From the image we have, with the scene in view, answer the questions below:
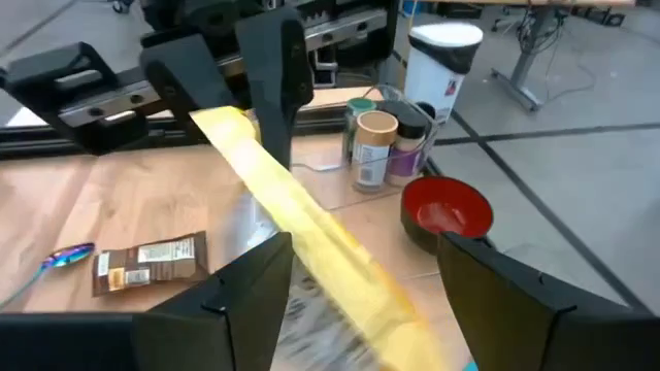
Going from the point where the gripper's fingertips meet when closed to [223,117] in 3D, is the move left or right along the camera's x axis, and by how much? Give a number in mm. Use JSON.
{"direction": "left", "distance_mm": 55}

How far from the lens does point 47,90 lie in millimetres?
152

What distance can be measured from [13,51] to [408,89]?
322.0 cm

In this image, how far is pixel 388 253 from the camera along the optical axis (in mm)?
439

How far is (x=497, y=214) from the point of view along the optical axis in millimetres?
1691

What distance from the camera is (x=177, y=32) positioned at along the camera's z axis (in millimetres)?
153

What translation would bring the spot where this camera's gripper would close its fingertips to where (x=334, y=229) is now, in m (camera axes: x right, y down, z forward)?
(-0.009, -0.004, 0.006)

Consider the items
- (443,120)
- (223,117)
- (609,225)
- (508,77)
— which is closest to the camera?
(223,117)

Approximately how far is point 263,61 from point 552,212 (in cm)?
198.3

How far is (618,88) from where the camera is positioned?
293.2 cm

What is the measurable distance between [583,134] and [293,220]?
2.89 metres

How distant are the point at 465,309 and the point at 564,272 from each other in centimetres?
170.9

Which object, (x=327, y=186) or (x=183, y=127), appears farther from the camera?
(x=327, y=186)

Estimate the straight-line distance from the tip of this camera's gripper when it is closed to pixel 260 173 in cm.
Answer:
4.7

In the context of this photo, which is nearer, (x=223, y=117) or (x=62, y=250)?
(x=223, y=117)

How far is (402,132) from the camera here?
47.2 cm

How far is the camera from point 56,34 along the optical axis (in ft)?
10.01

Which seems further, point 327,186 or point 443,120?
point 443,120

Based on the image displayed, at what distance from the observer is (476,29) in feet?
6.73

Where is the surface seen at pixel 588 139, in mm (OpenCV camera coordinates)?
(1780, -332, 2286)

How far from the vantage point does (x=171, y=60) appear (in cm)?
13.9

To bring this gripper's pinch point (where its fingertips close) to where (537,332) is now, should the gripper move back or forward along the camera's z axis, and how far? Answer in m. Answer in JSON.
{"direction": "back", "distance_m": 0.047}

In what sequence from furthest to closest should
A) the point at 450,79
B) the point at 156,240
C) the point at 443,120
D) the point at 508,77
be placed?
1. the point at 508,77
2. the point at 443,120
3. the point at 450,79
4. the point at 156,240

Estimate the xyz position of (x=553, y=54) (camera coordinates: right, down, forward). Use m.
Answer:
(2.357, -1.419, 3.507)

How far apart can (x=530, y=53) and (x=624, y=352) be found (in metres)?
3.21

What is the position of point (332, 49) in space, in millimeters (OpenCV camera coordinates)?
(1, -81, 196)

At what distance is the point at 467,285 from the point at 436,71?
7.023 feet
